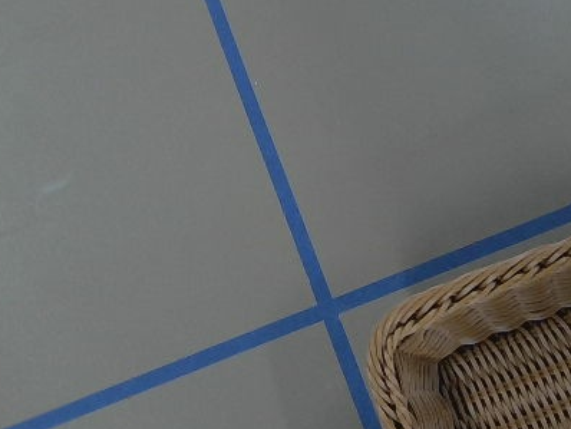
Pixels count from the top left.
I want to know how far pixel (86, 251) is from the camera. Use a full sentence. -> The depth of pixel (86, 251) is 44.9 cm.
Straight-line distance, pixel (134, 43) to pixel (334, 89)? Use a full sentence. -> The 3D distance between pixel (134, 43) and pixel (334, 89) comes to 14.8 cm.
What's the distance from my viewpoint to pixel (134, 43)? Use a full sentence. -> Along the camera's viewing axis, pixel (134, 43) is 47.4 cm out.
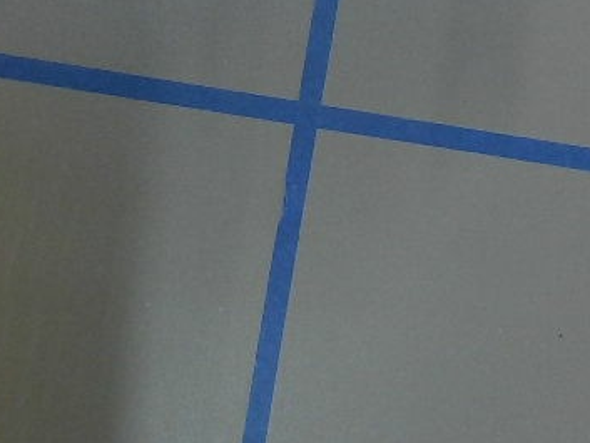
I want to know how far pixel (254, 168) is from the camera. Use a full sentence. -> The depth of pixel (254, 168) is 32.5 cm.
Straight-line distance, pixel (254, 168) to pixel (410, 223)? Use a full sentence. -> The 3D distance between pixel (254, 168) and pixel (410, 223) comes to 7.1 cm.
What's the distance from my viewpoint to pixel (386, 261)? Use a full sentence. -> Along the camera's viewing axis, pixel (386, 261) is 33.3 cm out.
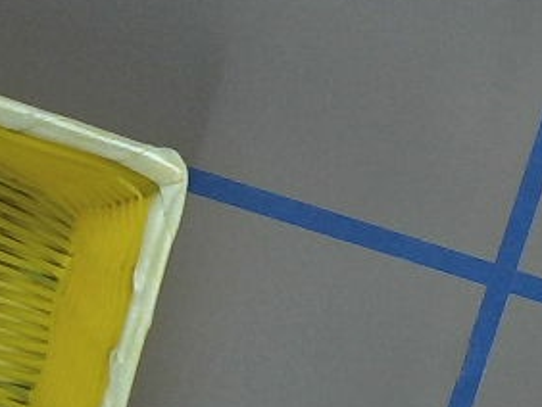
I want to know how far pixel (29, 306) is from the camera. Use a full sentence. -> The depth of pixel (29, 306) is 34.9 cm.
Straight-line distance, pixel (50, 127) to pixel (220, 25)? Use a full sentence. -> The 3D distance between pixel (50, 127) and pixel (220, 25) comes to 10.1 cm.
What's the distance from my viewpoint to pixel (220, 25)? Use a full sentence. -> Along the camera's viewing axis, pixel (220, 25) is 35.8 cm out.
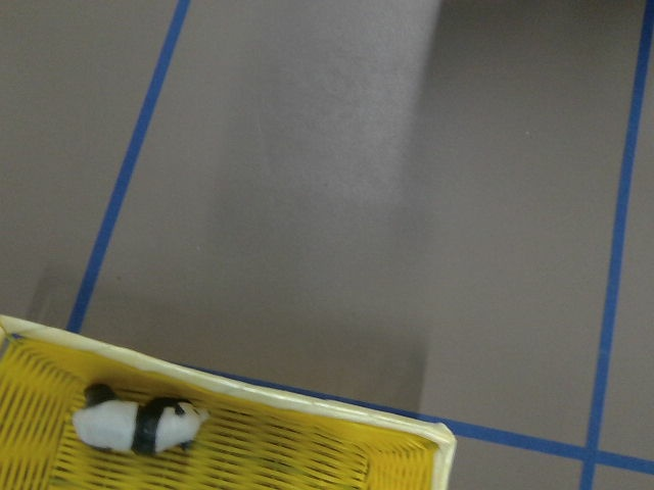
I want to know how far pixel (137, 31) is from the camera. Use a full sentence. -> The depth of pixel (137, 31) is 39.2 cm.
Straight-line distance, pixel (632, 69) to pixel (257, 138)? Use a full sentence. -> The 3D distance between pixel (632, 69) and pixel (257, 138) comes to 33.4 cm.
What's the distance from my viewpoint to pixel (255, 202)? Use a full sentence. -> Along the camera's viewing axis, pixel (255, 202) is 37.3 cm out.
